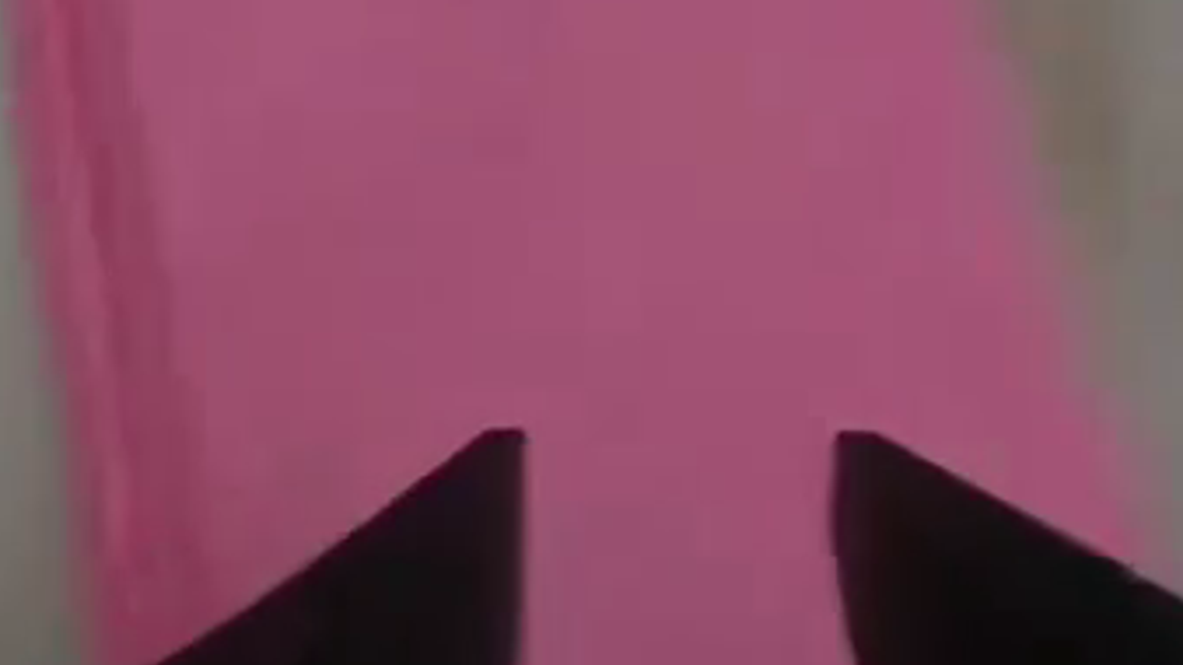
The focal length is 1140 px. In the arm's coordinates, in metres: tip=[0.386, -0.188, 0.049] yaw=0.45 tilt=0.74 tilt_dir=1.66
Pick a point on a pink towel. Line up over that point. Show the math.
Pink towel: at (526, 134)
Where the gripper would land: (580, 546)
Error right in the image ≈ -0.009 m
Error up in the image ≈ 0.054 m
Image right, in the arm's axes = (cos(yaw), sin(yaw)) = (cos(0.45), sin(0.45)) = (0.900, 0.435)
Image up, in the arm's axes = (-sin(yaw), cos(yaw)) = (-0.435, 0.900)
Move = error right × image right + error up × image up = -0.009 × (0.900, 0.435) + 0.054 × (-0.435, 0.900) = (-0.032, 0.045) m
New position = tip + move = (0.386, -0.188) + (-0.032, 0.045) = (0.354, -0.143) m
Distance to move = √((-0.032)² + 0.045²) = 0.055 m
Lined up to begin with (within 0.02 m)? 0.055 ≥ 0.02, so no
